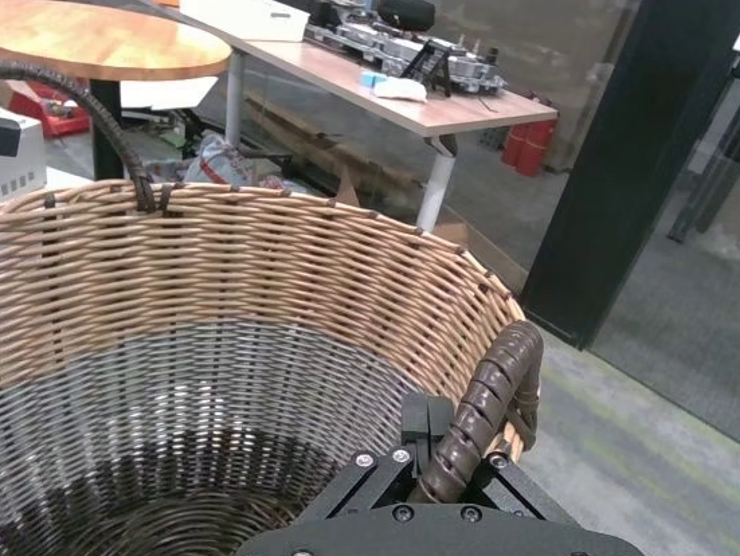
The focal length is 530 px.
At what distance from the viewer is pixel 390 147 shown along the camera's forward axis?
7.690 ft

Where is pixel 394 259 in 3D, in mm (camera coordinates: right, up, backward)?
(20, 15, -433)

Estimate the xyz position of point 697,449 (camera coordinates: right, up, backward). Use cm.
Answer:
(97.3, -50.9, -153.4)

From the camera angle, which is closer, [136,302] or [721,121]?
[136,302]

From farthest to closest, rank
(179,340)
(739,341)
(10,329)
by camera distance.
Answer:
(739,341), (179,340), (10,329)

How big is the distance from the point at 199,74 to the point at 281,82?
1674 mm

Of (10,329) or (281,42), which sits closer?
(10,329)

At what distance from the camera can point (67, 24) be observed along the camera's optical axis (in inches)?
48.94

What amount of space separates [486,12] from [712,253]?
3.470 feet

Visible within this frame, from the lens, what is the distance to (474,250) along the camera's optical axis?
208.6 cm

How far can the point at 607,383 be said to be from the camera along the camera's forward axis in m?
1.714

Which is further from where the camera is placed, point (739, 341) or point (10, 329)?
point (739, 341)

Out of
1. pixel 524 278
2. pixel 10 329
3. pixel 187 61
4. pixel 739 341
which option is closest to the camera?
pixel 10 329

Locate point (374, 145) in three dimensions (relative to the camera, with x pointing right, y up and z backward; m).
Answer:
(0.020, 0.603, -2.403)

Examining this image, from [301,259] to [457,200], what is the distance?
5.629ft

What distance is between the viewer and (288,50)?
1526mm

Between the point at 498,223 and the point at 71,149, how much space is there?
1.985 m

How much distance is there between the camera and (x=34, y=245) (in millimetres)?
350

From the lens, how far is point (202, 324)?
43.9 centimetres

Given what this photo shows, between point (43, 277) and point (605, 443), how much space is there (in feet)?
4.950

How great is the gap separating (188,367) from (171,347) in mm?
23

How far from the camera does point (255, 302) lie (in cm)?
45.0

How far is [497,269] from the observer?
203.0 centimetres
